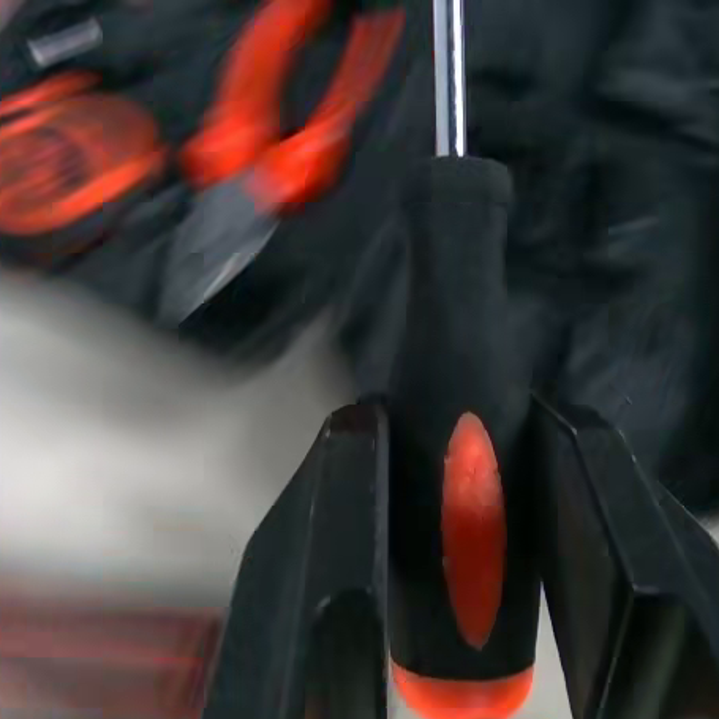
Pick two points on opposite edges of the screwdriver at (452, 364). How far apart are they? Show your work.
Physical size ≈ 1.7 cm
Opposite edges: (397, 365), (521, 364)
Apparent size = sqrt((521 - 397)^2 + (365 - 364)^2) = 124 px
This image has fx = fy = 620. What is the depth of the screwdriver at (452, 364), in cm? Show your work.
Distance from the camera = focal length * physical size / apparent size = 620 * 1.7 / 124 = 8.5 cm
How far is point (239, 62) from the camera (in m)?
0.193
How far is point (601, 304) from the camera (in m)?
0.193
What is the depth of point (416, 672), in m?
0.080
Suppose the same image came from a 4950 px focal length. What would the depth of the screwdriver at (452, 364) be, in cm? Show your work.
Distance from the camera = focal length * physical size / apparent size = 4950 * 1.7 / 124 = 67.9 cm
